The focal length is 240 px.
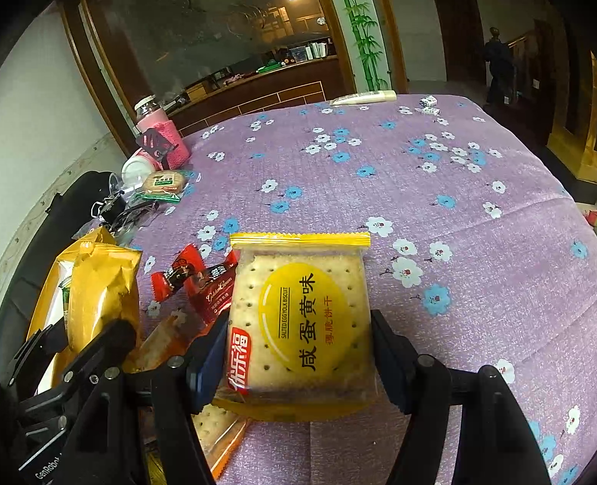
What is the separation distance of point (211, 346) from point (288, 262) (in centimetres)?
5.8

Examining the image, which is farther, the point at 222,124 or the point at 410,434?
the point at 222,124

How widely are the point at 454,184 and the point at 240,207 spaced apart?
242 millimetres

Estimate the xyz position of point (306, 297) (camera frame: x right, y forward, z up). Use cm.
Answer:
(0.4, 10.9, -2.6)

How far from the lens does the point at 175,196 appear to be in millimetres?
346

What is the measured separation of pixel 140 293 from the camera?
220mm

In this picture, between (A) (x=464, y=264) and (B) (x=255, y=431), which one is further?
(A) (x=464, y=264)

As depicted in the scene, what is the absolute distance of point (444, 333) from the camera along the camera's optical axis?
0.120 meters

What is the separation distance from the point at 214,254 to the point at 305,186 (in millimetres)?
124

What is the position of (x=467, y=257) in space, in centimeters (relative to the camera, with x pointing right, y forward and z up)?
(13.1, 14.8, -1.1)

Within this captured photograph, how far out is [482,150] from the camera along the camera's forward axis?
0.740 feet

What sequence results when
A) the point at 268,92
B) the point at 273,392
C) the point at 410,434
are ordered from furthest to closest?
1. the point at 268,92
2. the point at 273,392
3. the point at 410,434

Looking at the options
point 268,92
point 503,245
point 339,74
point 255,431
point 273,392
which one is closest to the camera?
point 273,392

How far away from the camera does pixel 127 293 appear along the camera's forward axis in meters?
0.099

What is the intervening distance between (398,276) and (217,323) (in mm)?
126

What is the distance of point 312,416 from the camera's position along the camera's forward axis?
7.9cm

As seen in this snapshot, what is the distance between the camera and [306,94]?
0.937 metres

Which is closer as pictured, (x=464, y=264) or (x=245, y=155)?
(x=464, y=264)

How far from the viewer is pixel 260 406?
0.081m

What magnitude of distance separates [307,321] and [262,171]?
0.258 metres

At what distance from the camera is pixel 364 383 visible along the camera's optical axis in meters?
0.085

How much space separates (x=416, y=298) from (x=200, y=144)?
0.557 meters

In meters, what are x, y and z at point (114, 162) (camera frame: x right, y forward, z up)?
(-1.413, 1.329, 0.630)
